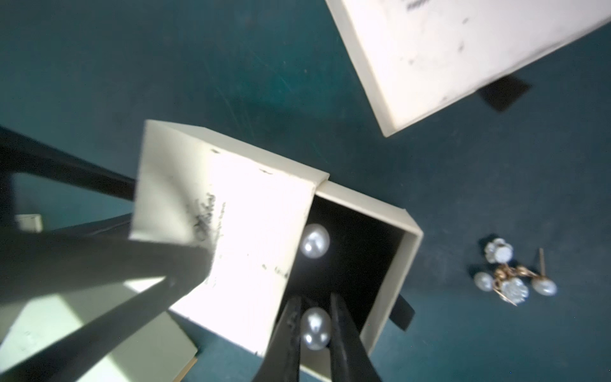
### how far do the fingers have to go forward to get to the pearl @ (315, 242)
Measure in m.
About 0.009 meters.

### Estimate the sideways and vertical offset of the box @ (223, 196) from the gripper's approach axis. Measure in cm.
Left 3.5 centimeters, up 4.5 centimeters.

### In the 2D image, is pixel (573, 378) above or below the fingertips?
Below.

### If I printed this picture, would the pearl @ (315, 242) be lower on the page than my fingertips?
No.

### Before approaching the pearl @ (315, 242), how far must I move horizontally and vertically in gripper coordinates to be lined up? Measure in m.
Right 0.003 meters, up 0.028 meters.

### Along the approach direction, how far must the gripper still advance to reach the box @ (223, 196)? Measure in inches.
About 0.6 inches.

